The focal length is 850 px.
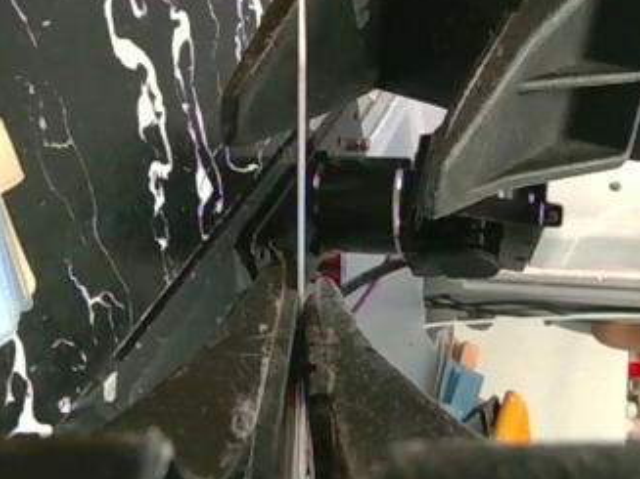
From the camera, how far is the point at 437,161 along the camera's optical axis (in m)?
0.17

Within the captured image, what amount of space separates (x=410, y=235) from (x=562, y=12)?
32.1 cm

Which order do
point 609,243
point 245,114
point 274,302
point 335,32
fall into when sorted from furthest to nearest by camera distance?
point 609,243, point 335,32, point 245,114, point 274,302

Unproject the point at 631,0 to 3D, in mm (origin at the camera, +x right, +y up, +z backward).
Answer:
(74, 57, -198)

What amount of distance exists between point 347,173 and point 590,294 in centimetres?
37.9

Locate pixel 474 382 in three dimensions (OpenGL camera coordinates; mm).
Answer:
(165, -151, -919)

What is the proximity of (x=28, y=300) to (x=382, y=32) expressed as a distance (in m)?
0.14

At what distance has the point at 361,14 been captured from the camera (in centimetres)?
22.3

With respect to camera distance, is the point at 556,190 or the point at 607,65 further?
the point at 556,190

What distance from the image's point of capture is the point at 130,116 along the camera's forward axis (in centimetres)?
35.4

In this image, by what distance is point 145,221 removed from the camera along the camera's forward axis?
0.37m

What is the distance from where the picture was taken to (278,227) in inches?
19.27

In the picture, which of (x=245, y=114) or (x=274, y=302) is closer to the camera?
(x=274, y=302)

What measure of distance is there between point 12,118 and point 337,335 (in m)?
0.21

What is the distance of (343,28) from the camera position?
0.709 ft

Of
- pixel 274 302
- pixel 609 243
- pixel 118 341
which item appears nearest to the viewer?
pixel 274 302

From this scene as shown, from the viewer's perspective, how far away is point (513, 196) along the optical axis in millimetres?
468

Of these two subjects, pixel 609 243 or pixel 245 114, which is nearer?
pixel 245 114

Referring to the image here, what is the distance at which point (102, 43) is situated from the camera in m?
0.33

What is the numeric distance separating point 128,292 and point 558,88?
8.67 inches

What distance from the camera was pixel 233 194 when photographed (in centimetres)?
45.1

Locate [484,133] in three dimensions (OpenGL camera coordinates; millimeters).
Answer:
(34, 22, -176)

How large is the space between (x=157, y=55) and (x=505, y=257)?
225 mm
